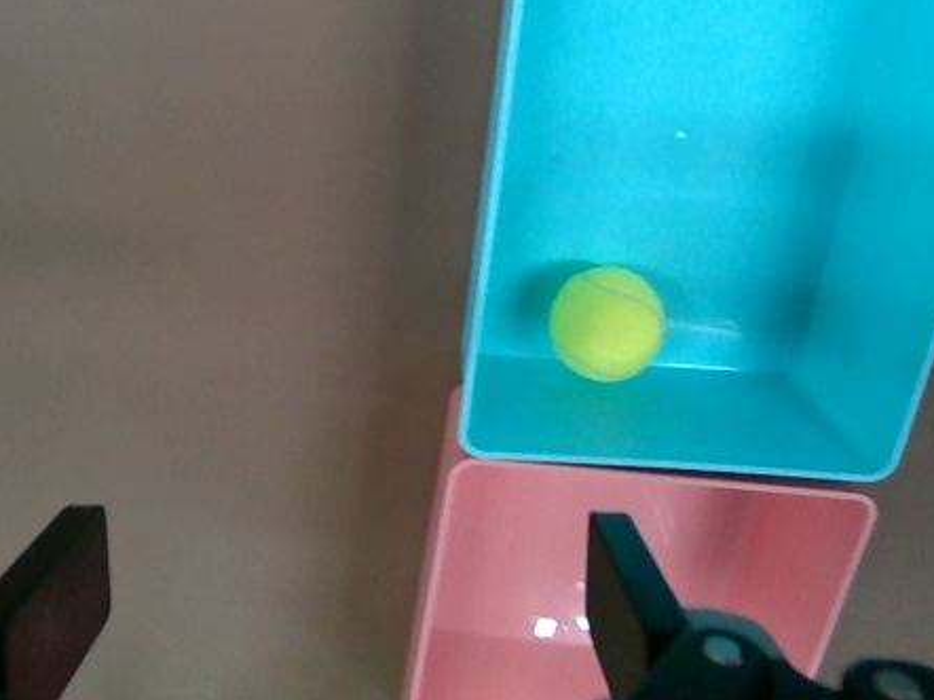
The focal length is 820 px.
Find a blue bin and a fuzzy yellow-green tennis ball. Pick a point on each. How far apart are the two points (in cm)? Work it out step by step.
Blue bin: pixel (776, 11), depth ≈ 45.9 cm
Fuzzy yellow-green tennis ball: pixel (607, 322), depth ≈ 45.6 cm
Gap across the image ≈ 20.0 cm
Depth gap = 45.9 - 45.6 = 0.3 cm
Total distance = √(gap across the image² + depth gap²) = √(20.0² + 0.3²) = 20.0 cm
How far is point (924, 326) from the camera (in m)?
0.42
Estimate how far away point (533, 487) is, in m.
0.56
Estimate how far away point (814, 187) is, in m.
0.49
